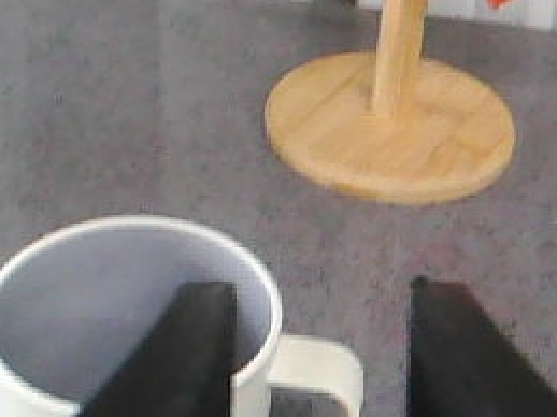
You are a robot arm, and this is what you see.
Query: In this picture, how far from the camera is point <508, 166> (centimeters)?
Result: About 54 cm
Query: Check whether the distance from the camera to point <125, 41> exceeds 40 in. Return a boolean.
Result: False
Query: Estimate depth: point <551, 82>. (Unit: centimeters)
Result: About 60 cm
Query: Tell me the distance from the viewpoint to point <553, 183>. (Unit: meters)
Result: About 0.53 m
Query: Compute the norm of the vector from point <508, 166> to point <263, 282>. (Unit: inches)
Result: About 10 in
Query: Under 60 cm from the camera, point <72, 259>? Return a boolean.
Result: True
